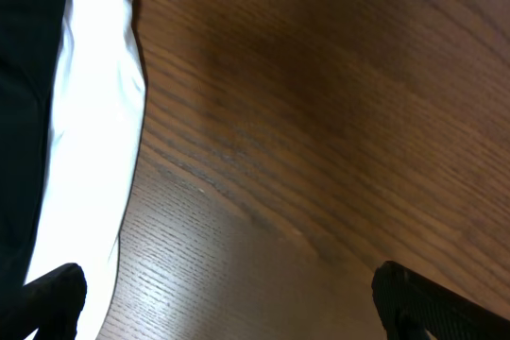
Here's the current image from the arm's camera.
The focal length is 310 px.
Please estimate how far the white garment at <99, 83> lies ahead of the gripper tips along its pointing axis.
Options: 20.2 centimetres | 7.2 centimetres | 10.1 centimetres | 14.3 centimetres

14.3 centimetres

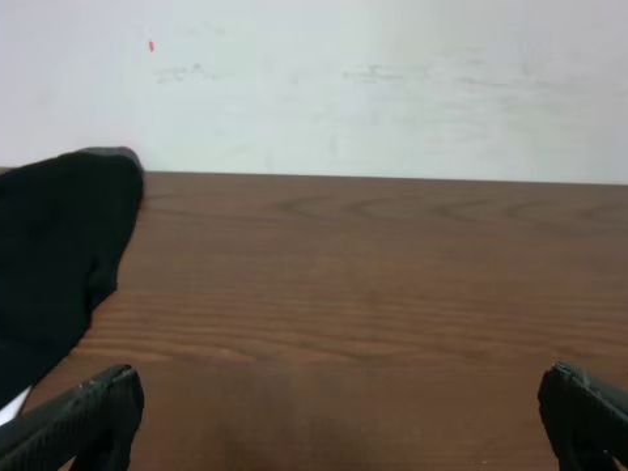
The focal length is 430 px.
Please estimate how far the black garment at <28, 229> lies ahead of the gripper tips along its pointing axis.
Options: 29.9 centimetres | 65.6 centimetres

29.9 centimetres

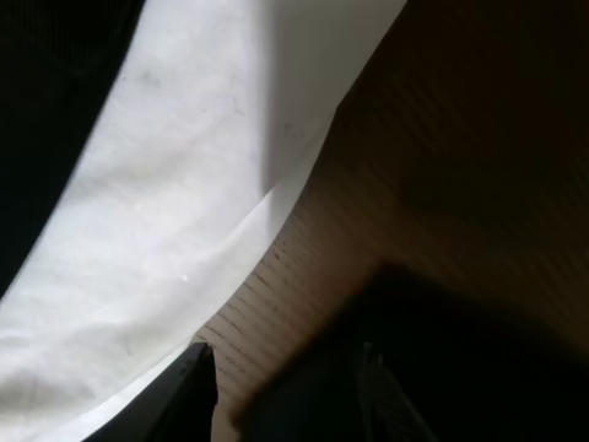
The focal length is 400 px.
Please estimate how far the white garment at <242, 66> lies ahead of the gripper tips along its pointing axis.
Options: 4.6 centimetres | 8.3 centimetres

4.6 centimetres

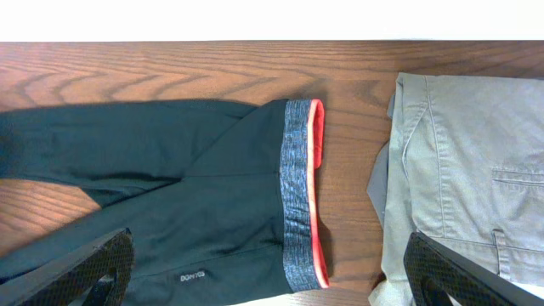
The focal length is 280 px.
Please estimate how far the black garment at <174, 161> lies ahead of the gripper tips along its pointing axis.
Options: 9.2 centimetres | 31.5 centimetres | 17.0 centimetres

31.5 centimetres

